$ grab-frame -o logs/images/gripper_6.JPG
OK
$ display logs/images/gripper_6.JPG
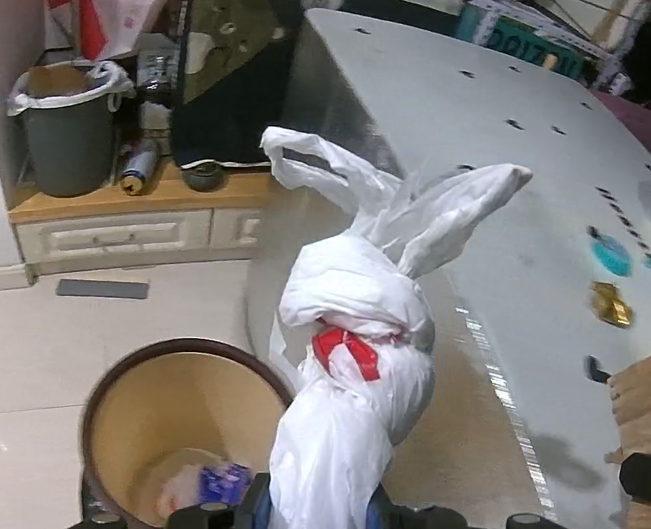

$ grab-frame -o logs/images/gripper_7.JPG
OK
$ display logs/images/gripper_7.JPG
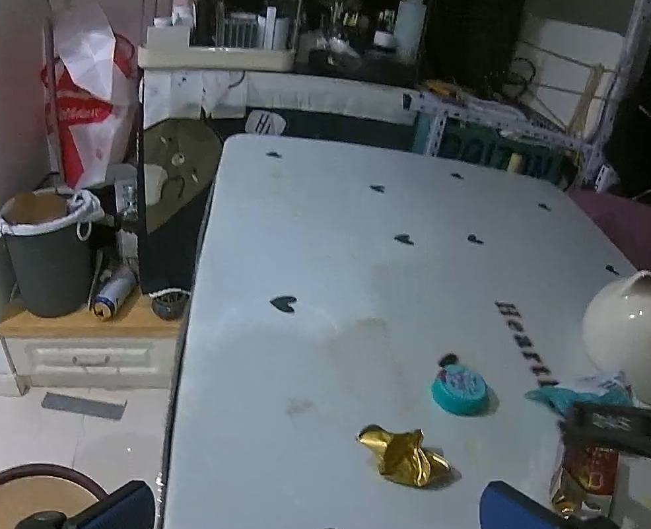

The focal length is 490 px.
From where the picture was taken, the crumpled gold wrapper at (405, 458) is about 33.0 centimetres away.
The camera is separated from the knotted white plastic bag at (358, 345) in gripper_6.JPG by 14.3 centimetres.
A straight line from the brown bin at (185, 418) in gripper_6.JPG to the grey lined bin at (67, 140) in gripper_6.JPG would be 68.8 centimetres long.
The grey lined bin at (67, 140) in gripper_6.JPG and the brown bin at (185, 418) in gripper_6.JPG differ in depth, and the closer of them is the brown bin.
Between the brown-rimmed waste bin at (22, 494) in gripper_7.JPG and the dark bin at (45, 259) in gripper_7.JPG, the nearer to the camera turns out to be the brown-rimmed waste bin.
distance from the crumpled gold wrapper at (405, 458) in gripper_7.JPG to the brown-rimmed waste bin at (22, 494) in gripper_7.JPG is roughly 52.2 centimetres
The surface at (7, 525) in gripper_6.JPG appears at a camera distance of 74.0 centimetres.
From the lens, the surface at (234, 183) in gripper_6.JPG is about 121.3 centimetres away.
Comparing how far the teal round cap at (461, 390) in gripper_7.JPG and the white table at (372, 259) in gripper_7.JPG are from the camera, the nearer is the teal round cap.
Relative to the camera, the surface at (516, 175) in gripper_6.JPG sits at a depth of 15.9 centimetres.
